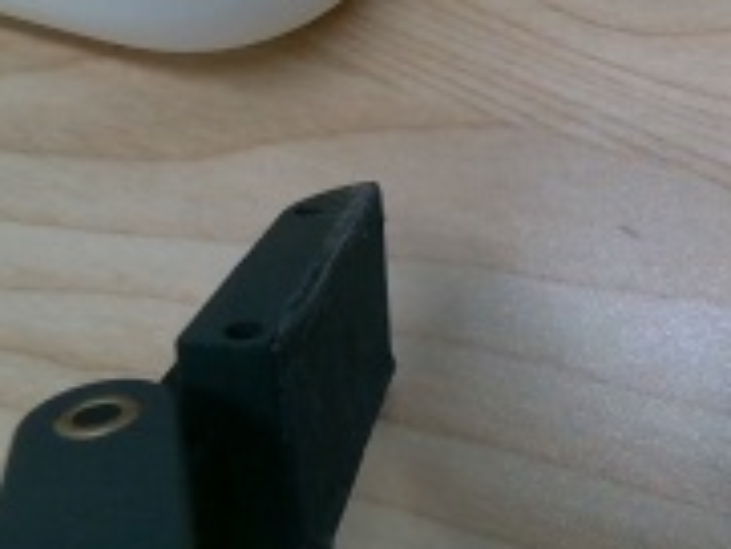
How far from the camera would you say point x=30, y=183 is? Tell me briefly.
Its depth is about 14.0 centimeters.
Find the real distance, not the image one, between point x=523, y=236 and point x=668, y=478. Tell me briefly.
Approximately 3.7 centimeters.
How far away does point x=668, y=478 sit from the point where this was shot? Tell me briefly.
It's 9.9 centimeters away.
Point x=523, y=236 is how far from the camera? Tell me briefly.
I'd say 11.7 centimeters.
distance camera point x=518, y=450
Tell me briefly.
Point x=518, y=450 sits about 10.5 centimeters away.
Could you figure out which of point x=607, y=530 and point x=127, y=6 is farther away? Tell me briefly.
Point x=127, y=6 is further away.
